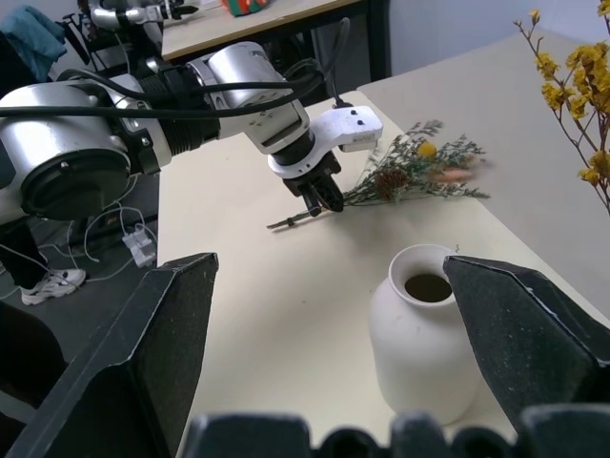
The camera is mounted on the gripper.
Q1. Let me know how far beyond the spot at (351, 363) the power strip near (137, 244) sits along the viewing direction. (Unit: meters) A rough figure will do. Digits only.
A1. 1.15

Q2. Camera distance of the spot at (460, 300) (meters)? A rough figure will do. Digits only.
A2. 0.10

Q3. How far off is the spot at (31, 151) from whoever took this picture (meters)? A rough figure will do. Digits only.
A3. 0.22

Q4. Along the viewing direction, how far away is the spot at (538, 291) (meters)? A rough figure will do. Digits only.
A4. 0.07

